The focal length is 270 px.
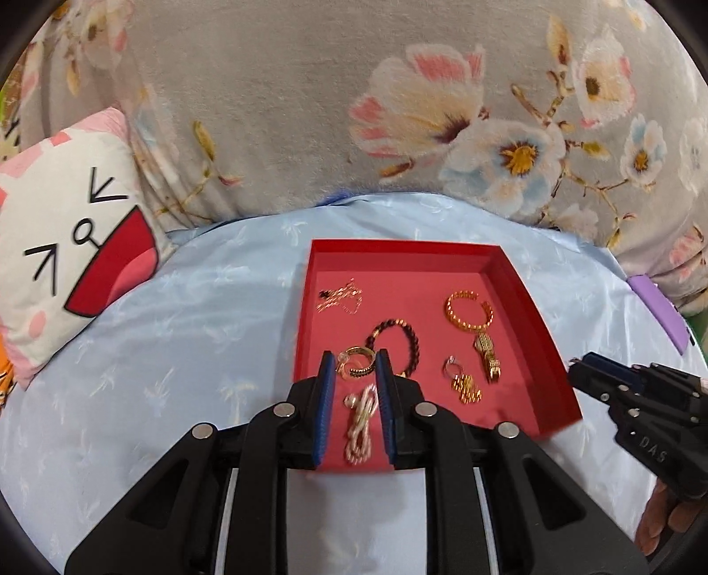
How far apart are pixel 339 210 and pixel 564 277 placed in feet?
1.227

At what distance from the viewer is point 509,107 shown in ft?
0.877

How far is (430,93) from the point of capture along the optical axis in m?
0.273

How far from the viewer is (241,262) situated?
33.7 centimetres

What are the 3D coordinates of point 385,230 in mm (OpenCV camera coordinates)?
(44, -79, 371)

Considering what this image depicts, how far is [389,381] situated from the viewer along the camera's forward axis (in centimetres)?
9.3

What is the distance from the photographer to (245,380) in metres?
0.233

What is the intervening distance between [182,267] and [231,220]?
0.130m

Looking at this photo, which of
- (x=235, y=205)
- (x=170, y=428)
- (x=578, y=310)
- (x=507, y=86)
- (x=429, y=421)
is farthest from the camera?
(x=235, y=205)

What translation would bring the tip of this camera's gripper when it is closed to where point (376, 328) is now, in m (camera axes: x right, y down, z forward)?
(0.023, 0.008, 0.143)

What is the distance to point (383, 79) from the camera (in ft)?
0.862

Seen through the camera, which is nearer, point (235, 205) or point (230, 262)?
point (230, 262)

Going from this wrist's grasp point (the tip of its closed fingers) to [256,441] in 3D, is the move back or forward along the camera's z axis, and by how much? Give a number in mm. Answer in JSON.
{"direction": "back", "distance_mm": 68}

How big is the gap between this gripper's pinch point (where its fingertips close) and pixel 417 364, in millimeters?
140

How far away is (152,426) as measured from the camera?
0.580 ft

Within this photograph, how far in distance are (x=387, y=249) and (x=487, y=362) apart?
6.72 inches

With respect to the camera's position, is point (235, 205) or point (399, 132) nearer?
point (399, 132)

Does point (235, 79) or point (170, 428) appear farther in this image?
point (235, 79)

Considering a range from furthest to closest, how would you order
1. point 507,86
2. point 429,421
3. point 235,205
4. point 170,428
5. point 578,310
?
point 235,205 → point 578,310 → point 507,86 → point 170,428 → point 429,421

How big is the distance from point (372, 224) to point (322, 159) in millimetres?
120

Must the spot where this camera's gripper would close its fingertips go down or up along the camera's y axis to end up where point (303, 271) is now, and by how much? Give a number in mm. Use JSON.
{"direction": "up", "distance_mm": 54}

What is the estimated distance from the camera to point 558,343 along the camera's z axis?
10.76 inches

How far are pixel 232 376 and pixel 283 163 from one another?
0.972ft

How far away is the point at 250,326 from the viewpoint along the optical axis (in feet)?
0.919

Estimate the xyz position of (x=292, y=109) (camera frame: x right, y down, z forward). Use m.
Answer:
(-0.081, -0.234, 0.295)

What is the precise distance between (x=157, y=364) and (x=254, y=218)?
0.880 ft

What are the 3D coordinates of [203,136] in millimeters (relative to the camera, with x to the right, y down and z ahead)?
(-222, -221, 310)
